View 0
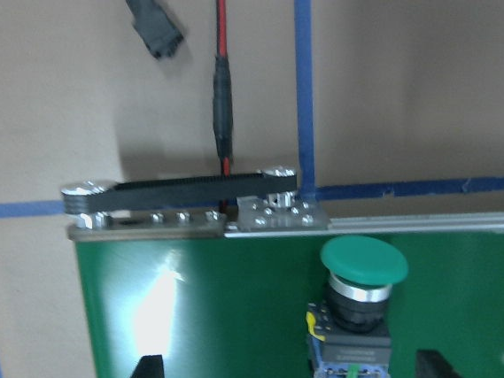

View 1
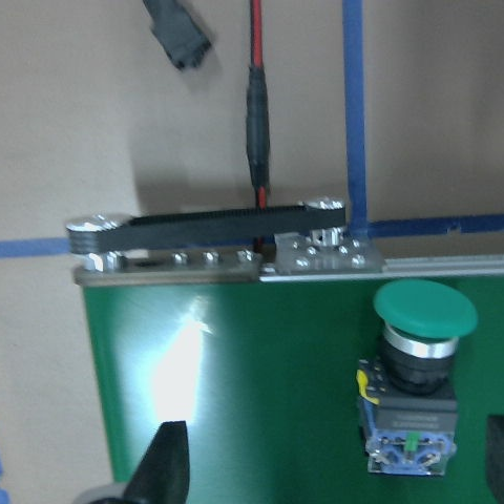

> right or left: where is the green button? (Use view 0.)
Right.
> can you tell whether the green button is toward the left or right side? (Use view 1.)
Right.
